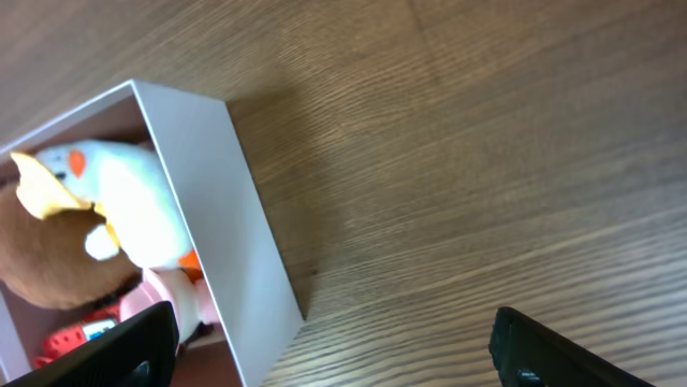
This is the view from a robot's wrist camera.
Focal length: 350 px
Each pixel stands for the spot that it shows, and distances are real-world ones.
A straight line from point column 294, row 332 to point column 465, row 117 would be 19.9 centimetres long.
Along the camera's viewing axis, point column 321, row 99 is 25.7 centimetres out.
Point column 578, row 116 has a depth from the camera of 22.0 centimetres.
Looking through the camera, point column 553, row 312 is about 23.6 centimetres away.
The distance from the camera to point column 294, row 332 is 26.4 centimetres.
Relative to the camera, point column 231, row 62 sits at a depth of 27.0 centimetres.
